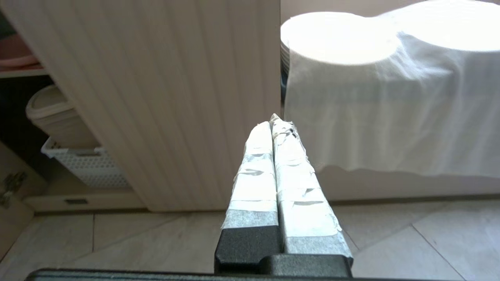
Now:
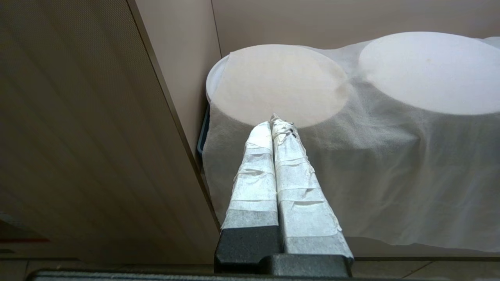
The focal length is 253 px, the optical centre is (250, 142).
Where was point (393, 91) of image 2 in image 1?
[431, 39]
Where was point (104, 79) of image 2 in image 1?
[240, 15]
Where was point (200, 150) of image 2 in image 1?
[284, 86]
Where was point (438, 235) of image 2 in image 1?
[462, 165]
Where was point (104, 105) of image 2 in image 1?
[232, 38]
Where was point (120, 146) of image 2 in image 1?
[229, 78]
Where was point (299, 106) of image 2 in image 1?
[359, 51]
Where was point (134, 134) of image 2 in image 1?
[244, 66]
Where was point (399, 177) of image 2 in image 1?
[436, 106]
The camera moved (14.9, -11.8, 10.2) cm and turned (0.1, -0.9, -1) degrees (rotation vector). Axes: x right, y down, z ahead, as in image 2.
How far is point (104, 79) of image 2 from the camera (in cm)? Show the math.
Same point in image 1: (240, 15)
Lens distortion: small
Without the rotation = (240, 15) rotated by (-0.1, 0.9, 1) degrees = (246, 15)
Disparity in x = 246 - 104 = 142 px
Pixels from centre = 246 - 250 = -4 px
Depth = (focal length · move right - pixels from centre · move ahead) / disparity = (253 · 14.9 - (-4) · 10.2) / 142 = (3769.7 - (-40.8)) / 142 = 3810.5 / 142 = 26.8 cm
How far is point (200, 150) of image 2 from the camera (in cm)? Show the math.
Same point in image 1: (284, 86)
Lens distortion: small
Without the rotation = (284, 86) rotated by (-0.1, 0.9, 1) degrees = (289, 87)
Disparity in x = 289 - 200 = 89 px
Pixels from centre = 289 - 250 = 39 px
Depth = (focal length · move right - pixels from centre · move ahead) / disparity = (253 · 14.9 - 39 · 10.2) / 89 = (3769.7 - 397.8) / 89 = 3371.9 / 89 = 37.9 cm
